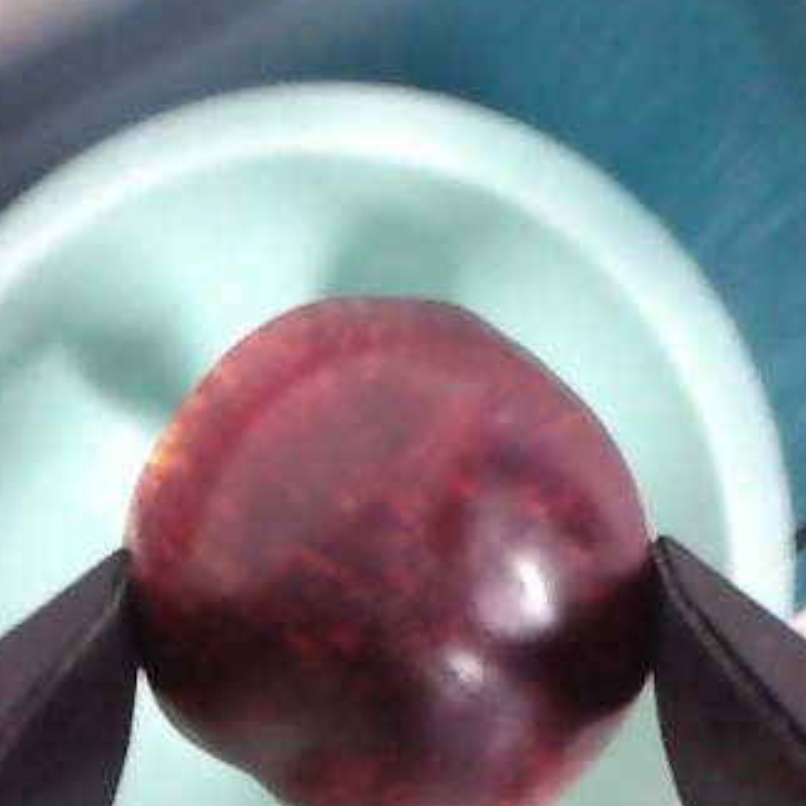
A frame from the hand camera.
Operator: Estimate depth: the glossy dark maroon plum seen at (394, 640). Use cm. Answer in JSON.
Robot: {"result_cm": 10.0}
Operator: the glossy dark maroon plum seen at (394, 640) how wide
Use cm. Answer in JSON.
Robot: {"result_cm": 5.4}
